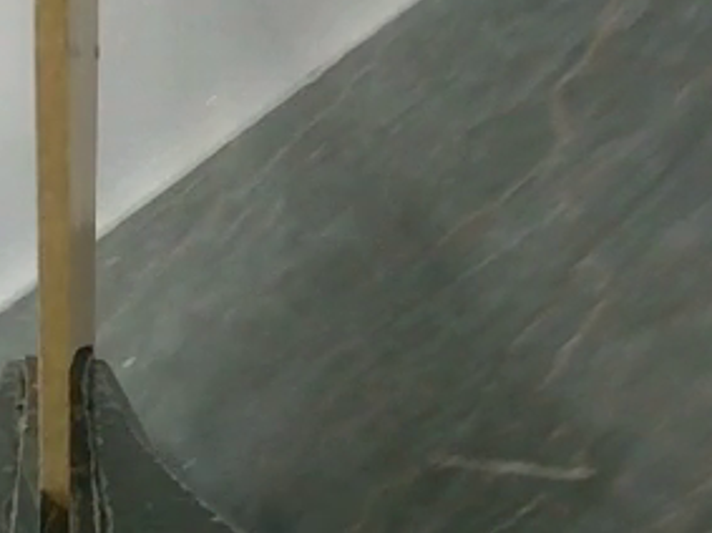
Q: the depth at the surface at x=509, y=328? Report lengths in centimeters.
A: 51.5 cm.
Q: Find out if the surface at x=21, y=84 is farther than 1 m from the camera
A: Nope.
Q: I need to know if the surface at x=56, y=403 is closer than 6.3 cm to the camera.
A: Nope.
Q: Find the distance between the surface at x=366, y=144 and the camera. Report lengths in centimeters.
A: 63.8 cm.
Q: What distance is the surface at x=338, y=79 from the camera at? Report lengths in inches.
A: 27.0 in.
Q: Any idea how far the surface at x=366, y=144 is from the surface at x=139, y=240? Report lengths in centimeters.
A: 16.4 cm.
